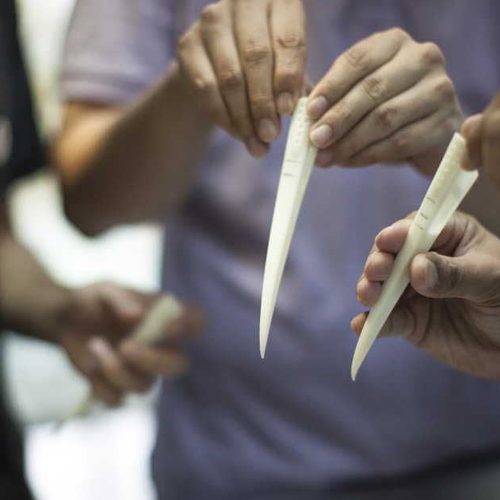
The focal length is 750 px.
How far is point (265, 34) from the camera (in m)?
0.45
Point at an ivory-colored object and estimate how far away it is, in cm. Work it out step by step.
Location: (286, 212)
Opposite edges: (260, 353), (305, 97)
Apparent size = sqrt((305 - 260)^2 + (353 - 97)^2) = 260 px
True size ≈ 15.5 cm
Depth = focal length * true size / apparent size = 750 * 15.5 / 260 = 44.7 cm
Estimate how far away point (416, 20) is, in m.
0.46
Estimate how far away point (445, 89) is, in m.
0.43
